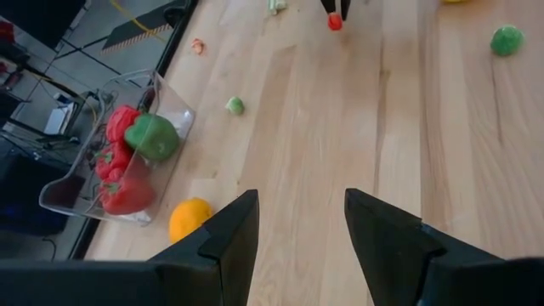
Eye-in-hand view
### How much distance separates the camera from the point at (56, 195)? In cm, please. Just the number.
44.6

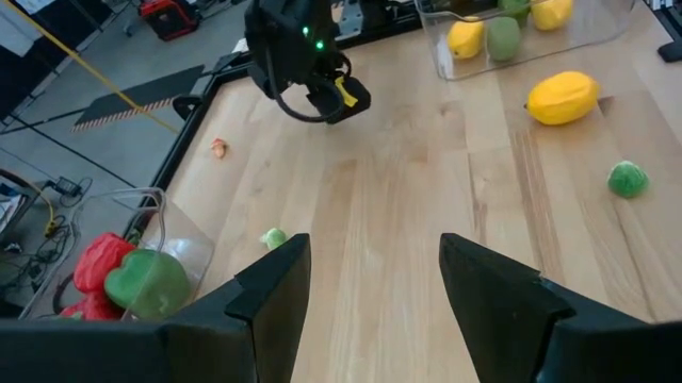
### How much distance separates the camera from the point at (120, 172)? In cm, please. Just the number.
248.4

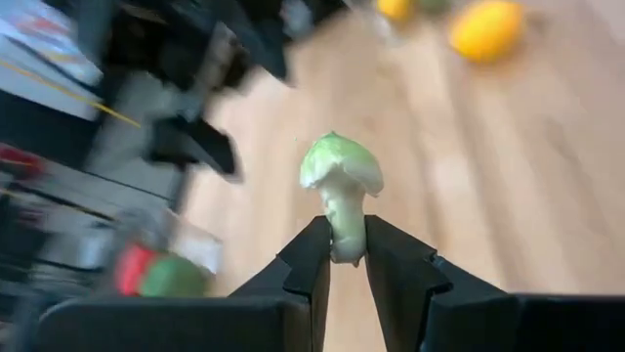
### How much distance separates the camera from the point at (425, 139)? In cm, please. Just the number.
36.1

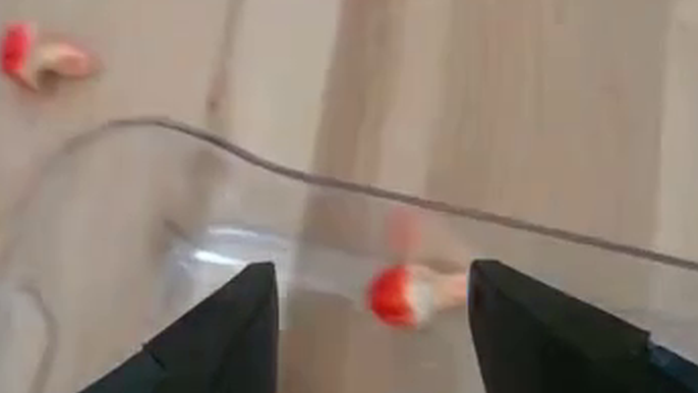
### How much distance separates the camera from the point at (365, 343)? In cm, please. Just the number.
25.5

